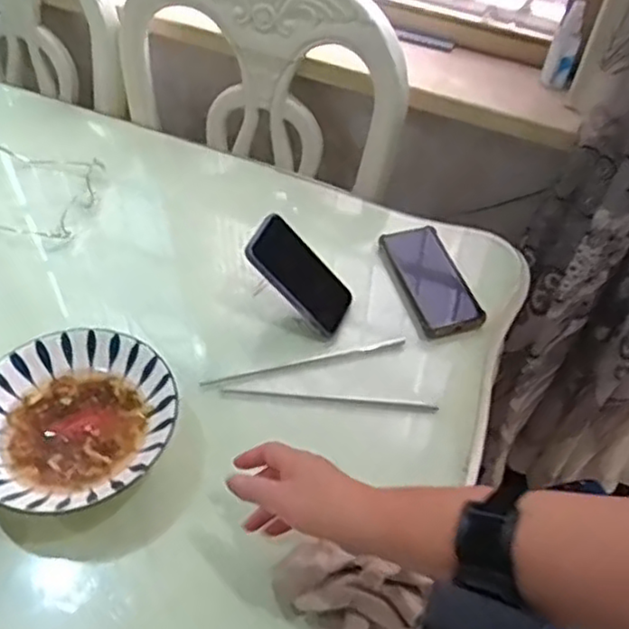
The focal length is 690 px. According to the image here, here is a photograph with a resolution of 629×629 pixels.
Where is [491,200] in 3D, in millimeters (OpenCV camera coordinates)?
(261, -169, 1012)

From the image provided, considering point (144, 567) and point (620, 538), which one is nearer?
point (620, 538)

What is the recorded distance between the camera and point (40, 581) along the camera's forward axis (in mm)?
612

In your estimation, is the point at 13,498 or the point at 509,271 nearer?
the point at 13,498

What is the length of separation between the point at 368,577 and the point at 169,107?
0.88 meters

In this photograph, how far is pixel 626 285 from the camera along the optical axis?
36.99 inches

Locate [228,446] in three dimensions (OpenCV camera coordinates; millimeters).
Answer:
(-86, 131, 695)

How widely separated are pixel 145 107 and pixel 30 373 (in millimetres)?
512

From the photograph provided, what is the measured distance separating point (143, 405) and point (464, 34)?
0.70 m

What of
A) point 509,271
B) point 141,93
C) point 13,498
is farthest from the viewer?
point 141,93

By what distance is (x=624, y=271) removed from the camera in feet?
3.05

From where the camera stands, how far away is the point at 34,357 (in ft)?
2.30

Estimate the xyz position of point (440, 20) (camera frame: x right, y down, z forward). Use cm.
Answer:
(18.6, -43.4, 100.3)

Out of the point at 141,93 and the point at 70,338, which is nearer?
the point at 70,338

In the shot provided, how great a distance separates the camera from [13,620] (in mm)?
590

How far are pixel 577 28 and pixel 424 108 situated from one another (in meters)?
0.22

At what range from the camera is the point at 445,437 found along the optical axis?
0.72 metres

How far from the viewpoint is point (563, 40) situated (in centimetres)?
89.9

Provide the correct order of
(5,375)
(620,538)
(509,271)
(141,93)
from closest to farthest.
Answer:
(620,538) < (5,375) < (509,271) < (141,93)

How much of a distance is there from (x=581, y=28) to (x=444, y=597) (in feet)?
2.42

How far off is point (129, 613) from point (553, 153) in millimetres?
721

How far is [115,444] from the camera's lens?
667 mm

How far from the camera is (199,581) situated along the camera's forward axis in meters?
0.62
